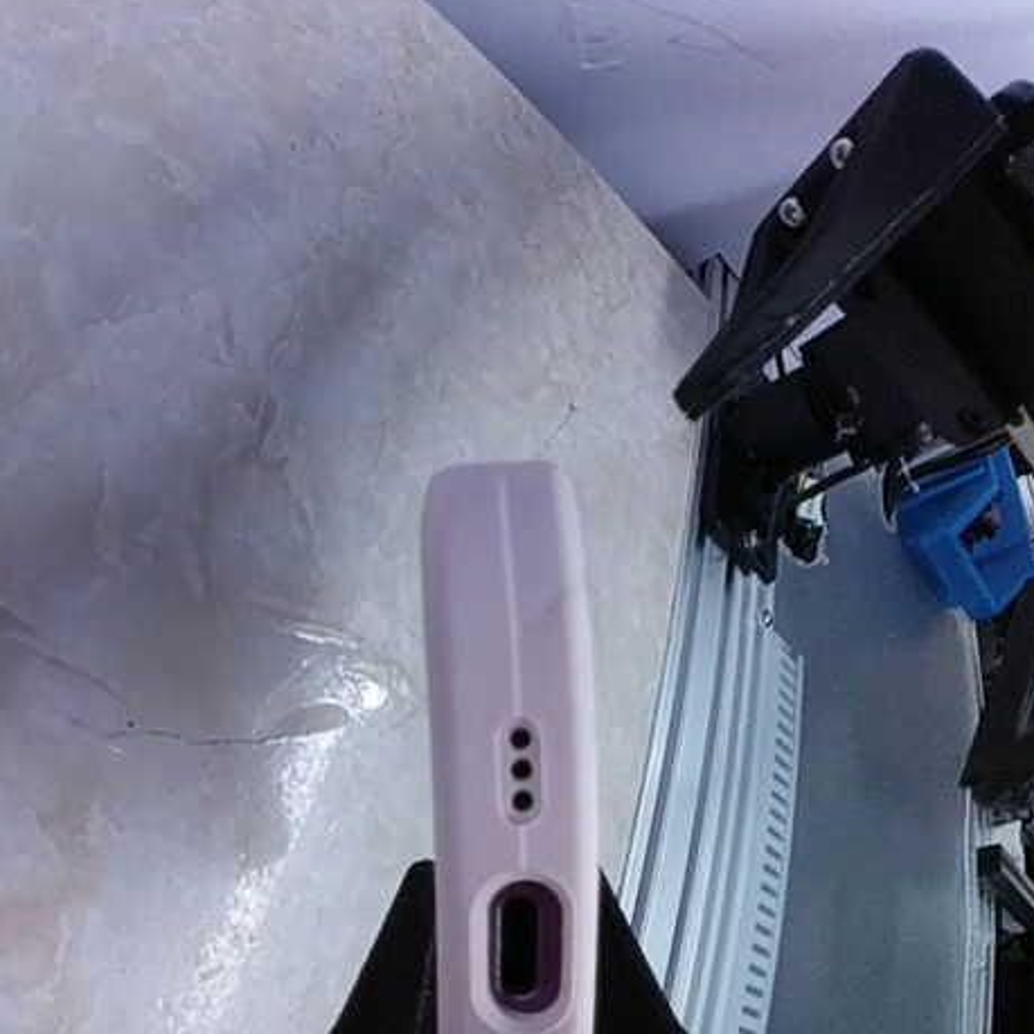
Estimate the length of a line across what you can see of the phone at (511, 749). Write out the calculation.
Physical size ≈ 1.1 cm
Opposite edges: (433, 752), (593, 746)
Size in the image = √((593 - 433)² + (752 - 746)²) = 160 px
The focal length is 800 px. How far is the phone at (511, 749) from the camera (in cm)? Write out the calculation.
Distance = focal length · physical size / size in the image = 800 · 1.1 / 160 = 5.5 cm
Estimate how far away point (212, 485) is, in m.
0.240
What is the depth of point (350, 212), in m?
0.336
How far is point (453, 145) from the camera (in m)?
0.421
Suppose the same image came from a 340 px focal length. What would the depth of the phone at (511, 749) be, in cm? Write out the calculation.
Distance = focal length · physical size / size in the image = 340 · 1.1 / 160 = 2.3 cm
